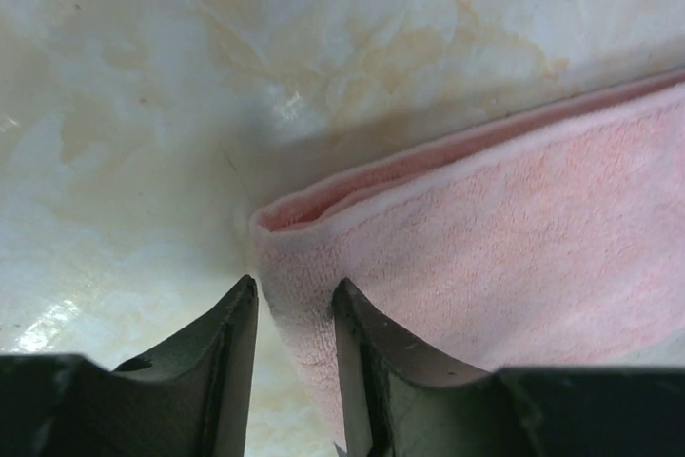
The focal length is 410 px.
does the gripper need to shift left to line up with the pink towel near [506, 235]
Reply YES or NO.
NO
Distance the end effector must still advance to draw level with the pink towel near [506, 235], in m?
0.024 metres
